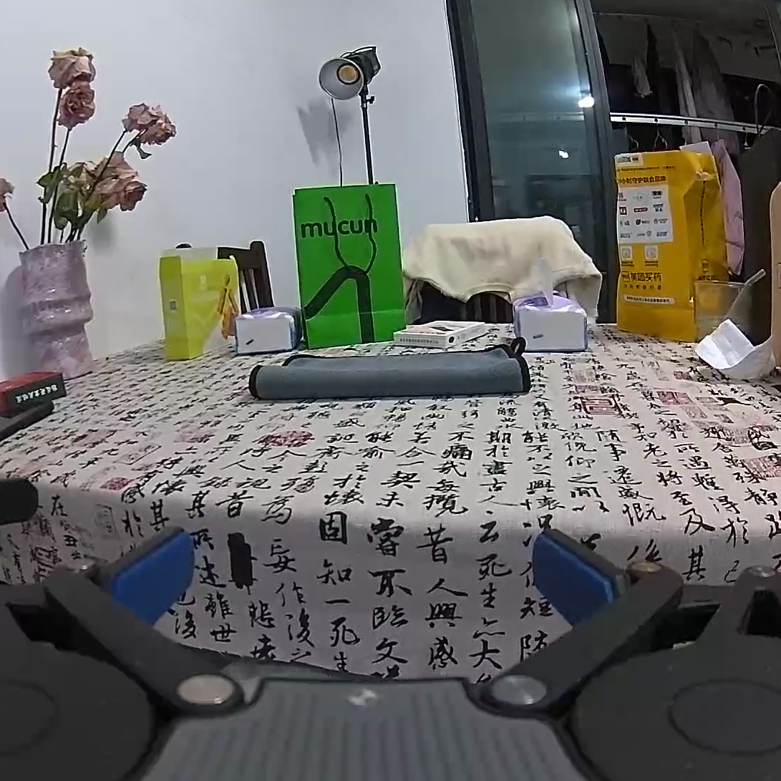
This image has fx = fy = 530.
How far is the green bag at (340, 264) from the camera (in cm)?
87.5
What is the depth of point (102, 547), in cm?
36.8
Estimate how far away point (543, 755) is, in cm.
4.4
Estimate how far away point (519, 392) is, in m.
0.517
